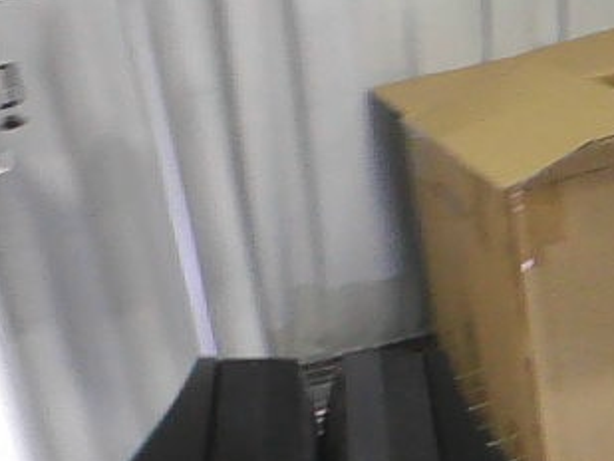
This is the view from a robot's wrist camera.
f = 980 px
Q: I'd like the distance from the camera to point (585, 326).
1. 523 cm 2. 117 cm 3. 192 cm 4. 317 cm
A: 2.
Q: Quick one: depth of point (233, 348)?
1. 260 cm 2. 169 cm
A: 2.
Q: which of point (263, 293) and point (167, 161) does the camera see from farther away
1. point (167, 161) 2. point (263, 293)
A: 2.
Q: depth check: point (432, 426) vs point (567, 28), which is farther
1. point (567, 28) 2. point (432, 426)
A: 1.
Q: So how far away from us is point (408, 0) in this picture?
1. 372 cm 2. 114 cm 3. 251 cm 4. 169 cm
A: 4.
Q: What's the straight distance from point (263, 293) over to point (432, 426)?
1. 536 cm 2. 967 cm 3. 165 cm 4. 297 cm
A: 3.
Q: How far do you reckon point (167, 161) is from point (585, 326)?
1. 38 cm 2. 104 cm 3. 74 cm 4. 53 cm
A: 4.
